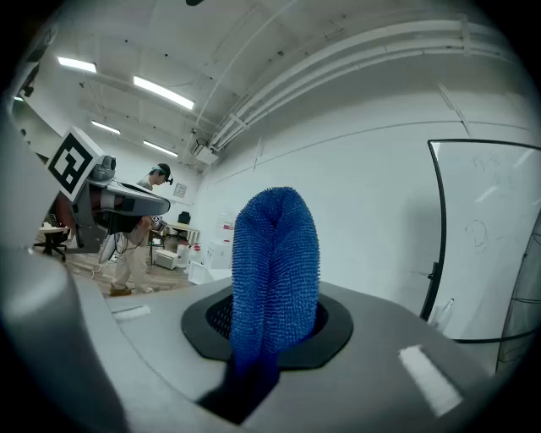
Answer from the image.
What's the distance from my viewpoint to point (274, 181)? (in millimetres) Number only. 1526
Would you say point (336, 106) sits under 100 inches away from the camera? Yes.
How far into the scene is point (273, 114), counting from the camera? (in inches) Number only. 80.5
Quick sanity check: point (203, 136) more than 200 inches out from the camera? No.
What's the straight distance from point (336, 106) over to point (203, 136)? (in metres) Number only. 3.281
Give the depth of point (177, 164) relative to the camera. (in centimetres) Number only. 418.9
